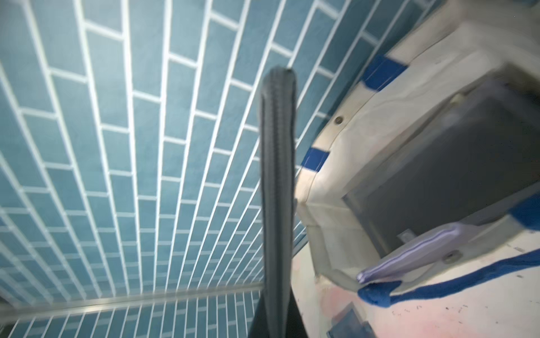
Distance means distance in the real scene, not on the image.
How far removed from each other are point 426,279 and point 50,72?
45.2 centimetres

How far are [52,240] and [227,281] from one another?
0.598 meters

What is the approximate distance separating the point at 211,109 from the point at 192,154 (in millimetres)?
96

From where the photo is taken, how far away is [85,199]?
371 millimetres

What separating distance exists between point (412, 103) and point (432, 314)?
13.31 inches

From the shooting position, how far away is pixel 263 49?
265 mm

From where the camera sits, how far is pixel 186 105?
293 mm

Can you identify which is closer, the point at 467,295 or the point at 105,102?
the point at 105,102

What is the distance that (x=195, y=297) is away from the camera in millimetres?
803

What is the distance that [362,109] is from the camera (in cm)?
27.2

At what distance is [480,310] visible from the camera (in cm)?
28.1

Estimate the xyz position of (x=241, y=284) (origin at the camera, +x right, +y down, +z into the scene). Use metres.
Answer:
(-0.145, 0.484, 0.896)

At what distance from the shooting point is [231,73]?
277 millimetres

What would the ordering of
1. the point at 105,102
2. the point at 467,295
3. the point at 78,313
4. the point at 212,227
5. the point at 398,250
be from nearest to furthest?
the point at 398,250 < the point at 105,102 < the point at 467,295 < the point at 212,227 < the point at 78,313

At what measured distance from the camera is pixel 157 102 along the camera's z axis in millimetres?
281

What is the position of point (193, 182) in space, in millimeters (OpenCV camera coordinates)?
(-168, 18, 405)

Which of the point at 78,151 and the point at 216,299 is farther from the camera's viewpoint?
the point at 216,299

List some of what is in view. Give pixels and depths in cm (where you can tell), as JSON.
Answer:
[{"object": "grey pouch", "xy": [453, 163]}, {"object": "purple pouch", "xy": [408, 255], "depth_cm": 17.7}]
